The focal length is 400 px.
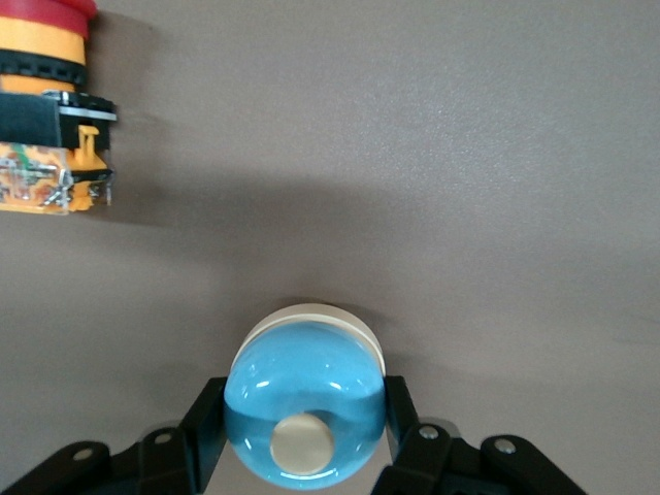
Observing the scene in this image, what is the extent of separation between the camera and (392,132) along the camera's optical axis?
0.157 m

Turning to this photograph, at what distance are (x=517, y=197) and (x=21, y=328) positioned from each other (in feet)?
0.721

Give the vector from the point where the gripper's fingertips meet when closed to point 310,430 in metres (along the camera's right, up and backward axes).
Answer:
(0.004, 0.006, 0.045)

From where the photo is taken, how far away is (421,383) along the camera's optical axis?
17.5 cm

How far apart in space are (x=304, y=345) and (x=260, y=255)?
0.169ft

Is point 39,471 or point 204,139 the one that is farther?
point 204,139

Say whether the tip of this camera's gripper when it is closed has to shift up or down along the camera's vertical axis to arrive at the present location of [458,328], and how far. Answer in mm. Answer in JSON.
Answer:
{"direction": "up", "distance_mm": 26}

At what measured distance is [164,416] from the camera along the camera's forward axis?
181mm

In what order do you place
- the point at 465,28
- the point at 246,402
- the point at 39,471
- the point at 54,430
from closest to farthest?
the point at 39,471 → the point at 246,402 → the point at 465,28 → the point at 54,430

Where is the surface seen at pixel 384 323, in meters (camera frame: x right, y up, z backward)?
(0.022, -0.032, -0.170)

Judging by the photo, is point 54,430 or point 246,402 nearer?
point 246,402

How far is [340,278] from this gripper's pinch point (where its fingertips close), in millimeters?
50

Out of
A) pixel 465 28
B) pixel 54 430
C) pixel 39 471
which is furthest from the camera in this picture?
pixel 54 430

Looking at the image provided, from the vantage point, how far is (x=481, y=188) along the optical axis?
160 millimetres

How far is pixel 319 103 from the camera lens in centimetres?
15.6

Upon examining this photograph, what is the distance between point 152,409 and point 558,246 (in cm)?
19.1

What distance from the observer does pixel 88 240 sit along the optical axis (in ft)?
0.548

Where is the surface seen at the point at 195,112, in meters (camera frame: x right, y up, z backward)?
(-0.054, 0.054, -0.157)

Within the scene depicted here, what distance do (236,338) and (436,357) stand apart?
0.286 ft

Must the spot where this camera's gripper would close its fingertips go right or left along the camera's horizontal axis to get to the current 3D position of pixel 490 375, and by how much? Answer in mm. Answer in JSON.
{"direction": "right", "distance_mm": 80}

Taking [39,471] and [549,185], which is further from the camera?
[549,185]

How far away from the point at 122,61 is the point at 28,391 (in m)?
0.151

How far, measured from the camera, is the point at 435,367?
0.173 m

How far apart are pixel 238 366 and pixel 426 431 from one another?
0.062m

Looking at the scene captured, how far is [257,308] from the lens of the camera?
0.171m

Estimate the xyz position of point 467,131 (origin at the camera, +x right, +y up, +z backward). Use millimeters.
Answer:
(53, 46, -156)

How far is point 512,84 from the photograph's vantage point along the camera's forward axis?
6.01 inches
